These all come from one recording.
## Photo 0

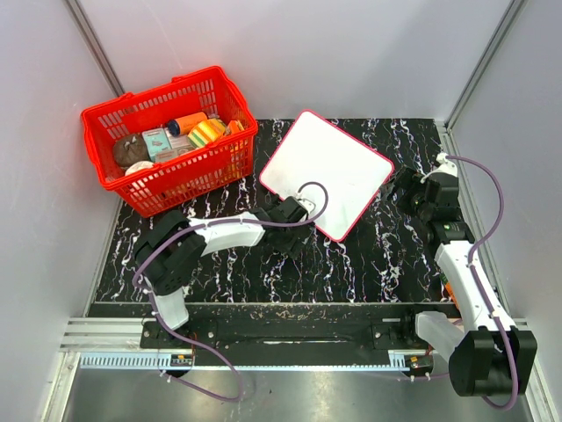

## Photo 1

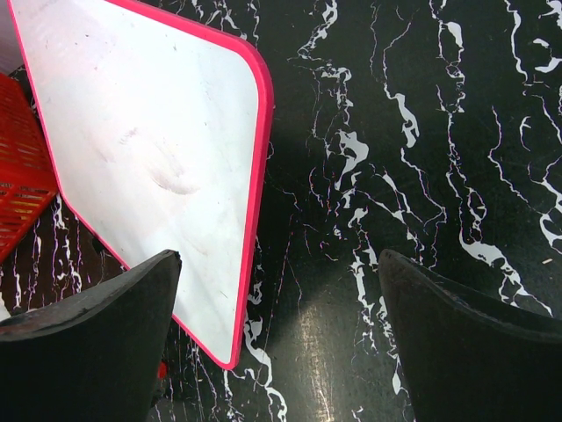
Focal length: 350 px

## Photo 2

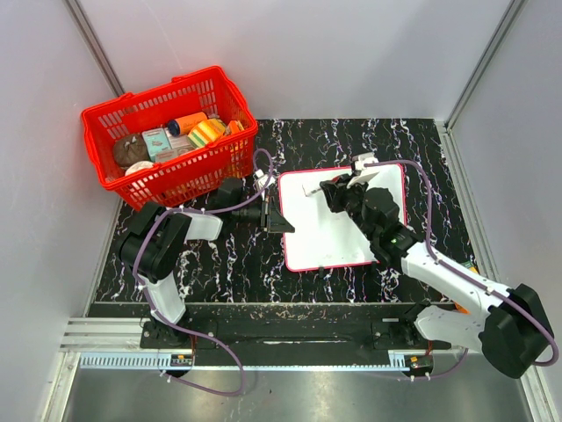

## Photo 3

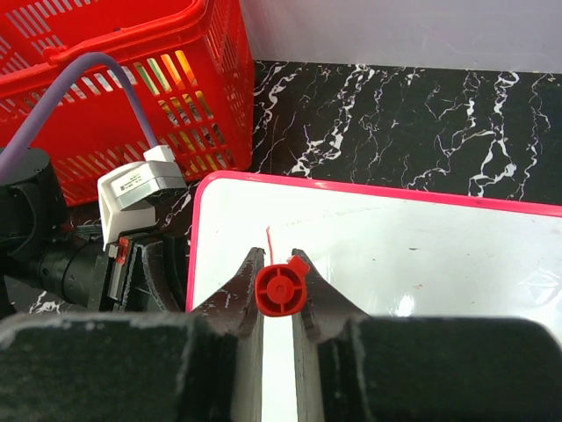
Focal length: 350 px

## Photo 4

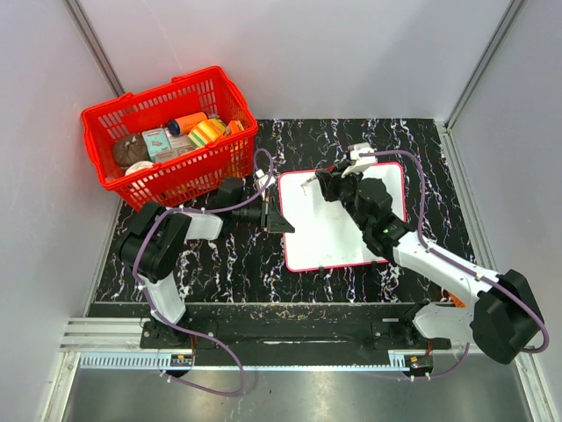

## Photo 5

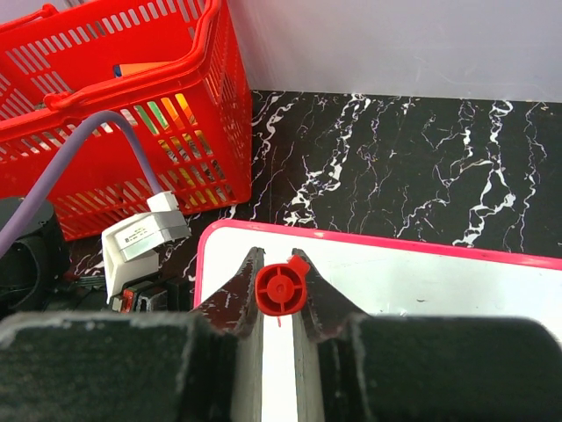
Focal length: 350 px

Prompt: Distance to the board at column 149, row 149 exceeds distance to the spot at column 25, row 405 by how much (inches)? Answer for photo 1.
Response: roughly 7.5 inches

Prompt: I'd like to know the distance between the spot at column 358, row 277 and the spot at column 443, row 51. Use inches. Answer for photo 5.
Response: roughly 16.4 inches

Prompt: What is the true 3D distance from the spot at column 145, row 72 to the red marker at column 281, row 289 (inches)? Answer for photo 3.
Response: roughly 13.7 inches

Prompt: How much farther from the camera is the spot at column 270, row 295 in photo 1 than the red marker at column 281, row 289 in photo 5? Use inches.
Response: 9.7 inches

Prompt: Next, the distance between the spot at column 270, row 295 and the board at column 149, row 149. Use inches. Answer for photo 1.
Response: roughly 6.9 inches

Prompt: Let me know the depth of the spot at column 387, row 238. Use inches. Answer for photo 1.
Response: roughly 11.7 inches

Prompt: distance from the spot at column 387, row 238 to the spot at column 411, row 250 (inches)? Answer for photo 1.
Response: roughly 0.9 inches

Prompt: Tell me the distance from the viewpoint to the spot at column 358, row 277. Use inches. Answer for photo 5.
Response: roughly 8.4 inches

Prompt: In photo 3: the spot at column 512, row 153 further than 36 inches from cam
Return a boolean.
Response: false

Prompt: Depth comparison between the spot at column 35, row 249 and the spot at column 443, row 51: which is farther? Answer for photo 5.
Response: the spot at column 443, row 51

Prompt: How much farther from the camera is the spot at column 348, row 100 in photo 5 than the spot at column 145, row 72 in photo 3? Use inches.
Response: 9.1 inches

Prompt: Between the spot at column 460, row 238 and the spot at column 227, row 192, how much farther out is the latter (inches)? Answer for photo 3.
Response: roughly 2.1 inches

